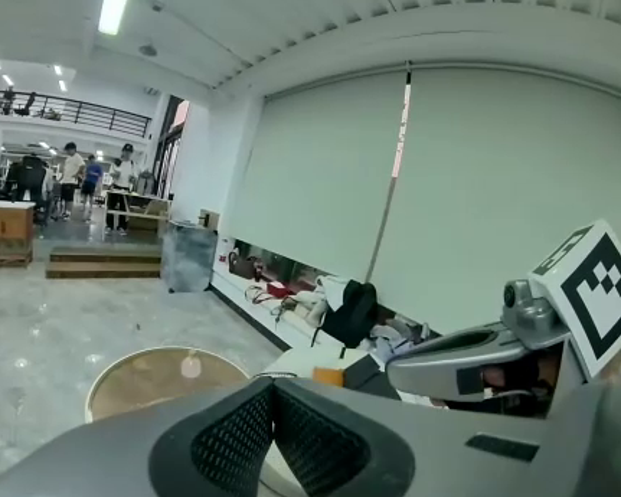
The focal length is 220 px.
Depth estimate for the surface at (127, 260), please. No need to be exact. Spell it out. two hundred twenty-nine centimetres
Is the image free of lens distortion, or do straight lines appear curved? Straight lines appear noticeably curved, as is typical of a wide-angle lens.
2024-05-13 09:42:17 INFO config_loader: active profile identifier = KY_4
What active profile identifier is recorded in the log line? The recorded active profile identifier is KY_4.
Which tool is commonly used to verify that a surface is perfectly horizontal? A spirit level
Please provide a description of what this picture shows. The picture shows a gripper in the foreground of a bright indoor space, with large pale window blinds, bags and clothing piled along a ledge, and several people standing in the background at the left.
